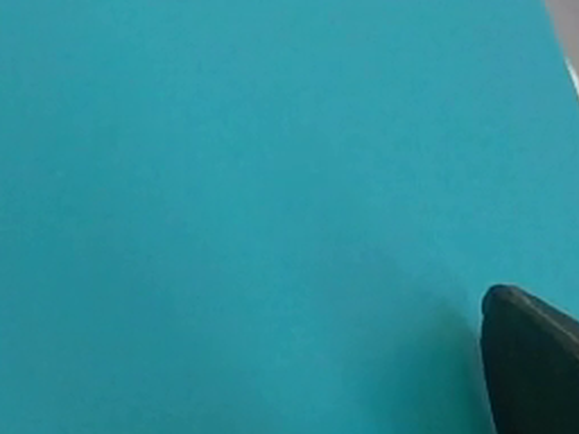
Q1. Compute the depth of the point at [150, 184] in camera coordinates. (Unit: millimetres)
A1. Roughly 120 mm.

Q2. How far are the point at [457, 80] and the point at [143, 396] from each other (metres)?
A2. Around 0.111 m.

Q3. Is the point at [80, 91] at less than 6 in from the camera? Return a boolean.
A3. true

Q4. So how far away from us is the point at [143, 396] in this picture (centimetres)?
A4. Estimated at 10.2 cm.

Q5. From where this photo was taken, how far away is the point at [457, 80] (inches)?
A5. Approximately 7.4 in.

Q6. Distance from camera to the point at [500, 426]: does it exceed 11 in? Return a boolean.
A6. false

